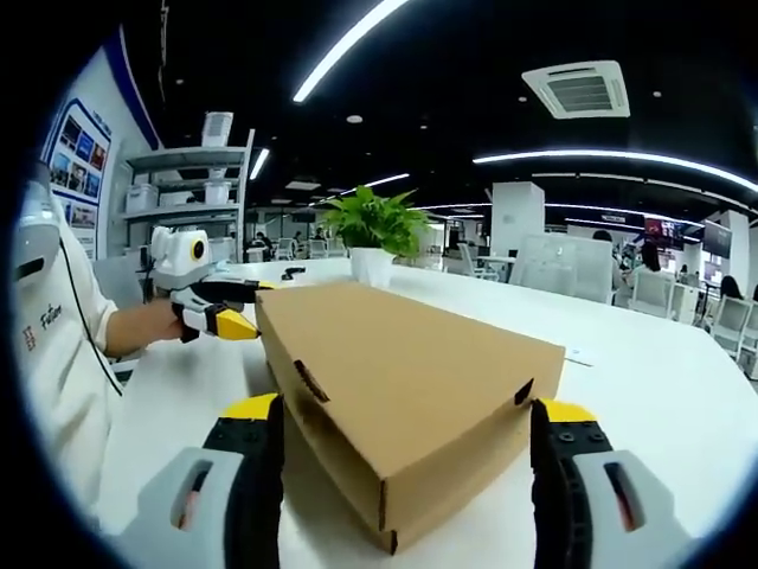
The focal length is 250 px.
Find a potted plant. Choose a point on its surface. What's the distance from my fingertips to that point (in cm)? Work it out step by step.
Where the fingertips would meet: pixel (419, 391), depth ~ 12.8 cm
Potted plant: pixel (377, 228), depth ~ 75.7 cm
Ahead = object depth - fingertip depth = 75.7 - 12.8 = 62.9 cm
Right of the fingertips ~ -7.7 cm
Down from the fingertips ~ -24.5 cm
Straight-line distance = sqrt(ahead**2 + right**2 + down**2) = sqrt(62.9**2 + (-7.7)**2 + (-24.5)**2) = 67.9 cm
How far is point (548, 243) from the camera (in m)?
0.932
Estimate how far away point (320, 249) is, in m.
5.424
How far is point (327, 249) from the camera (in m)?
5.353
